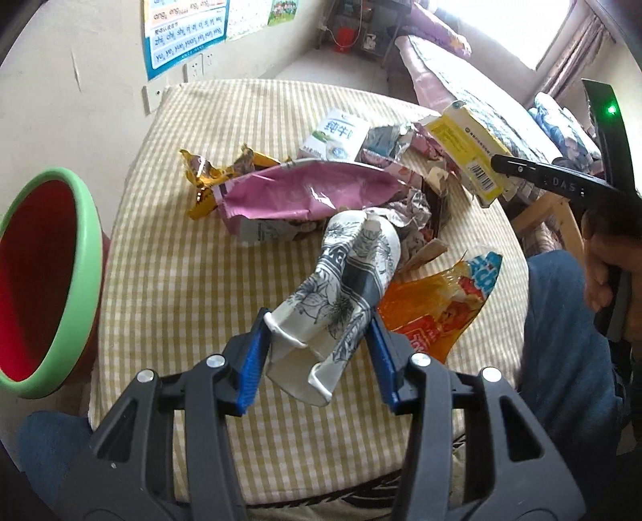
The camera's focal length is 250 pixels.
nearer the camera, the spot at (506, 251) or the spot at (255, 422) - the spot at (255, 422)
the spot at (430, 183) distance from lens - 0.203 m
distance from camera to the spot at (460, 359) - 0.198 m
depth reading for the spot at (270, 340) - 0.098 m
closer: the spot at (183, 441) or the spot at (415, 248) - the spot at (183, 441)
